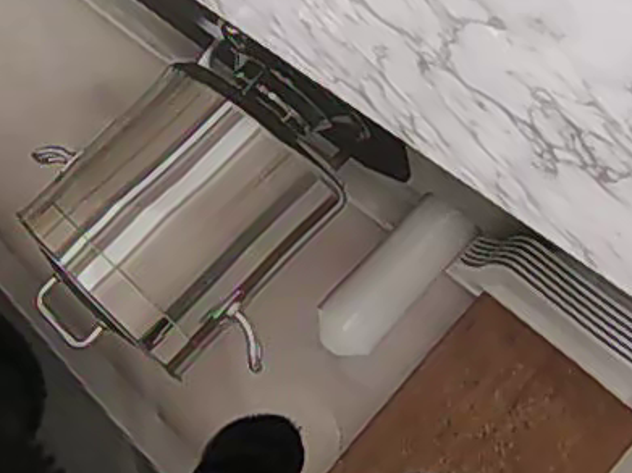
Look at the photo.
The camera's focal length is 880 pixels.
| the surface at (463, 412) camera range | 70.4 centimeters |
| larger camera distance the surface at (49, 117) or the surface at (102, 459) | the surface at (49, 117) |
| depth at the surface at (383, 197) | 80.2 centimeters |
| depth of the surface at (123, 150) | 91.4 centimeters |
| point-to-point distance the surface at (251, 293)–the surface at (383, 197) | 14.7 centimeters |
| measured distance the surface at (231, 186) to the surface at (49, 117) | 25.7 centimeters |
